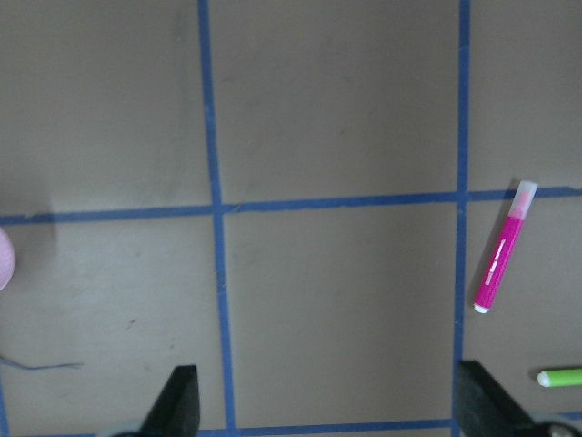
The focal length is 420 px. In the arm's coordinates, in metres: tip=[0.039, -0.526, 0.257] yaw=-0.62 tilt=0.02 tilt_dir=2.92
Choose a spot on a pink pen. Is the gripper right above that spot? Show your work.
Pink pen: pixel (526, 190)
Going straight down, the gripper lands at: (311, 249)
Error right in the picture ≈ 0.209 m
Error up in the picture ≈ 0.056 m
Picture right, in the arm's axes = (cos(yaw), sin(yaw)) = (cos(-0.62), sin(-0.62)) = (0.814, -0.581)
Picture up, in the arm's axes = (-sin(yaw), cos(yaw)) = (0.581, 0.814)
Move = error right × picture right + error up × picture up = 0.209 × (0.814, -0.581) + 0.056 × (0.581, 0.814) = (0.203, -0.076) m
Goal = tip + move = (0.039, -0.526) + (0.203, -0.076) = (0.242, -0.602) m
Distance to move = √(0.203² + (-0.076)²) = 0.217 m
Lined up (within 0.02 m)? 0.217 ≥ 0.02, so no
